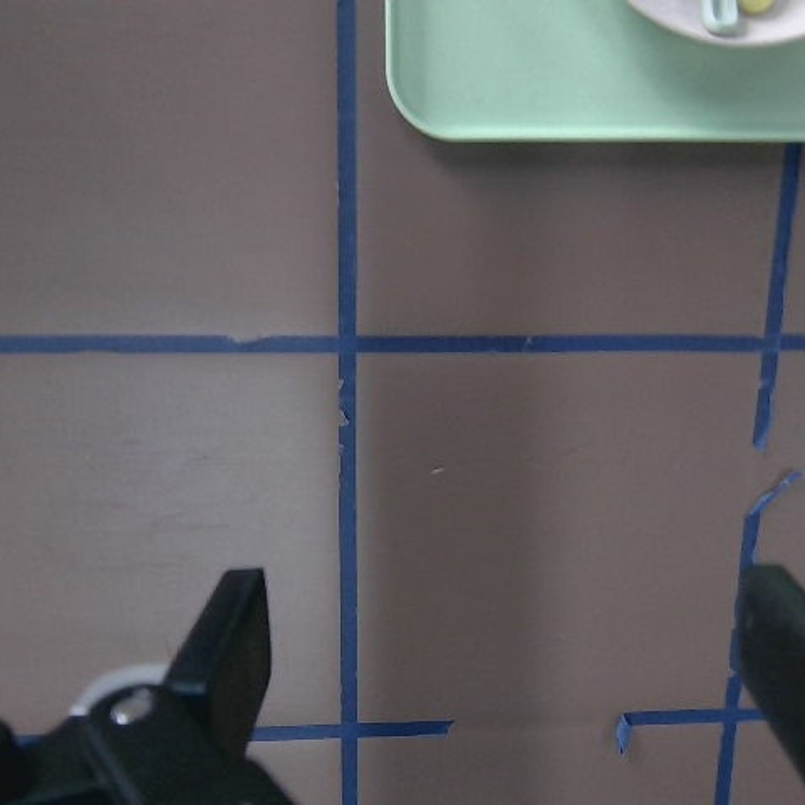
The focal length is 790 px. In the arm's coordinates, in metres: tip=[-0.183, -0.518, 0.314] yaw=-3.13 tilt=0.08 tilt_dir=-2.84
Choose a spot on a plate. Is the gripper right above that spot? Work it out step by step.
Plate: at (775, 32)
Spot straight below the gripper: (439, 376)
Gap right in the picture ≈ 0.169 m
Gap up in the picture ≈ 0.172 m
Picture right, in the arm's axes = (cos(yaw), sin(yaw)) = (cos(-3.13), sin(-3.13)) = (-1.000, -0.012)
Picture up, in the arm's axes = (-sin(yaw), cos(yaw)) = (0.012, -1.000)
Move = gap right × picture right + gap up × picture up = 0.169 × (-1.000, -0.012) + 0.172 × (0.012, -1.000) = (-0.167, -0.174) m
Target = tip + move = (-0.183, -0.518) + (-0.167, -0.174) = (-0.350, -0.692) m
Distance to move = √((-0.167)² + (-0.174)²) = 0.241 m
Lined up (within 0.02 m)? 0.241 ≥ 0.02, so no
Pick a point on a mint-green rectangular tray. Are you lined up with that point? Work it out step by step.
Mint-green rectangular tray: at (477, 67)
Spot straight below the gripper: (439, 376)
Gap right in the picture ≈ 0.022 m
Gap up in the picture ≈ 0.161 m
Picture right, in the arm's axes = (cos(yaw), sin(yaw)) = (cos(-3.13), sin(-3.13)) = (-1.000, -0.012)
Picture up, in the arm's axes = (-sin(yaw), cos(yaw)) = (0.012, -1.000)
Move = gap right × picture right + gap up × picture up = 0.022 × (-1.000, -0.012) + 0.161 × (0.012, -1.000) = (-0.020, -0.161) m
Target = tip + move = (-0.183, -0.518) + (-0.020, -0.161) = (-0.203, -0.679) m
Distance to move = √((-0.020)² + (-0.161)²) = 0.162 m
Lined up (within 0.02 m)? 0.162 ≥ 0.02, so no
